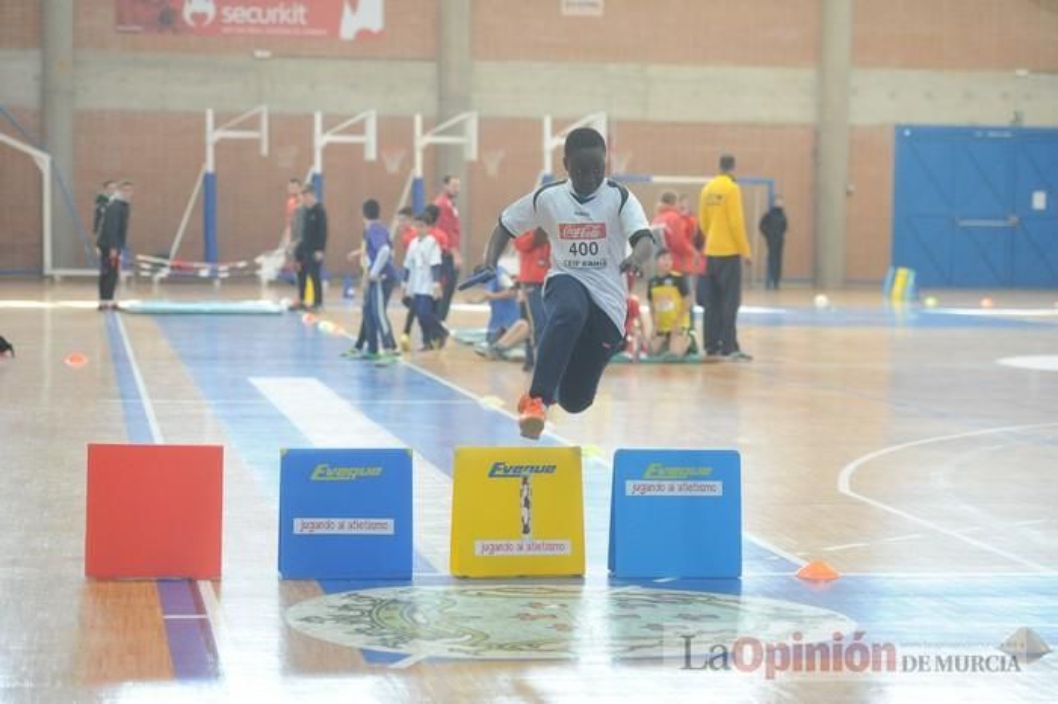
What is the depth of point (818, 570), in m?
9.273
